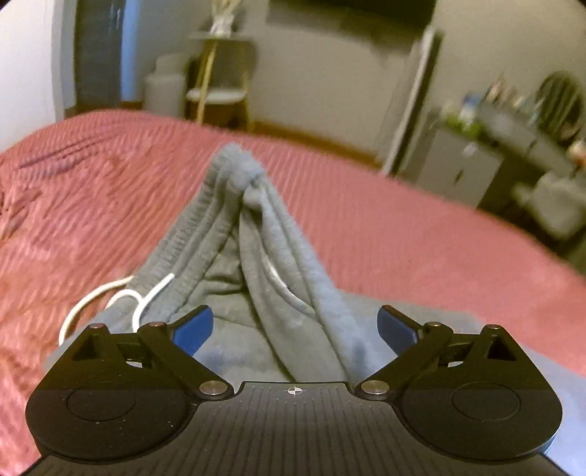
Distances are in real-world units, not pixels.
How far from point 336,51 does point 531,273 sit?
1.60m

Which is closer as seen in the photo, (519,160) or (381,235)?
(381,235)

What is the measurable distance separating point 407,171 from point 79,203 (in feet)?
4.93

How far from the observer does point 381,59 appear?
1.34m

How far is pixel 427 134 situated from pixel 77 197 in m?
1.45

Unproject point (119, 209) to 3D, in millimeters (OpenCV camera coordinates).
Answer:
(-243, -49, 329)

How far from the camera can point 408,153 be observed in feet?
4.60

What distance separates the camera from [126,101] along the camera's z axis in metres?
1.83

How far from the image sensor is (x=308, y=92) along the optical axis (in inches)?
62.78

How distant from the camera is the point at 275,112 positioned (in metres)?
1.73

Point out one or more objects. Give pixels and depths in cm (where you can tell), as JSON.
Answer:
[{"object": "vase", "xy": [222, 25], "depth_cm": 116.2}, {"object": "white drawstring", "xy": [126, 293]}, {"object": "cluttered dresser", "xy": [494, 146], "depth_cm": 110.1}, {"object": "pink ribbed bedspread", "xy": [402, 227], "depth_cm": 41.6}]

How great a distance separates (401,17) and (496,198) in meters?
1.16

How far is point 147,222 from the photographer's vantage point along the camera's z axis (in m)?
0.33

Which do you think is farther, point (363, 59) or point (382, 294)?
point (363, 59)

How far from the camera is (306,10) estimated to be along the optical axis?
4.093 feet

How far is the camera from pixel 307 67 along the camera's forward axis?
1.49m

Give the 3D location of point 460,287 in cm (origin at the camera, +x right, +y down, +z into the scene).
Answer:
(23.8, 6.2, 34.2)

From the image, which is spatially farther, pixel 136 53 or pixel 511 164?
pixel 136 53
